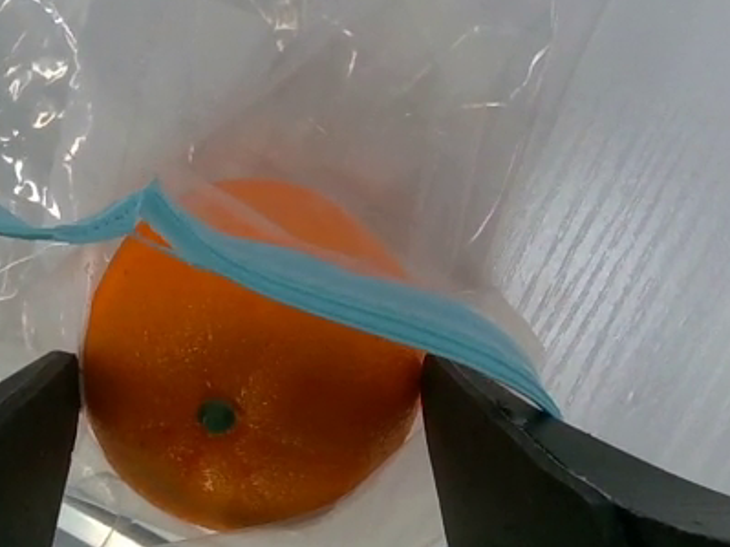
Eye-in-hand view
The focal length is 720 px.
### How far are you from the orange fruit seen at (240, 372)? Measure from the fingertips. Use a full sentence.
The gap between the jaw tips and the orange fruit seen at (240, 372) is about 1.4 centimeters.

